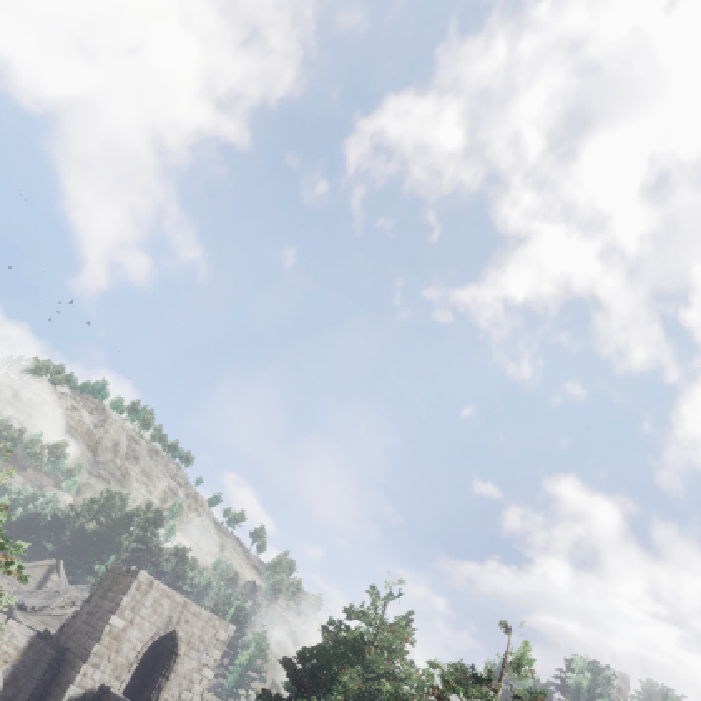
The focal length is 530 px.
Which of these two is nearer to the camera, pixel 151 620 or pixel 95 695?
pixel 95 695

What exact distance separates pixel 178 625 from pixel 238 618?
4938cm

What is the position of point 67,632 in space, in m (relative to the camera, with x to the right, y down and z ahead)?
(-13.81, 13.84, 23.69)

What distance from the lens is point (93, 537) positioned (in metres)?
55.0

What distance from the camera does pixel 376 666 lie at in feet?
55.9

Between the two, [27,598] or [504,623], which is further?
[27,598]

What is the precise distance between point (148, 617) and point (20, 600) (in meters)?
13.2

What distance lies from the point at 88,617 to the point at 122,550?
31.7 meters

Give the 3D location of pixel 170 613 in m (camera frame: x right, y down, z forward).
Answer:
(-8.50, 12.49, 23.38)

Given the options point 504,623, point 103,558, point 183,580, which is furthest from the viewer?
point 183,580

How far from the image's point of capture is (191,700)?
22956 mm

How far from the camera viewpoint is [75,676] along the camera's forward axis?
20.1 metres

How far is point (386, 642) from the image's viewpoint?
695 inches

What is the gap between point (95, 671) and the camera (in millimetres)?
20617

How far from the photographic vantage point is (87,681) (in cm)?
2031

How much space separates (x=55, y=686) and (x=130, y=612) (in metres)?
4.15

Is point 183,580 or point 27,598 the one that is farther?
point 183,580

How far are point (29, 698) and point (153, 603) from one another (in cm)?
623

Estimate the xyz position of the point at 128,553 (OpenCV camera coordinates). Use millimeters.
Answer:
(-24411, 22625, 54583)

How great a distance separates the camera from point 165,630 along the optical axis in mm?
22951

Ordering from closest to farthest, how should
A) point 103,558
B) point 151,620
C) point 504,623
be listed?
1. point 504,623
2. point 151,620
3. point 103,558

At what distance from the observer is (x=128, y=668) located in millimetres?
21527

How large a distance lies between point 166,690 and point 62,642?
575cm
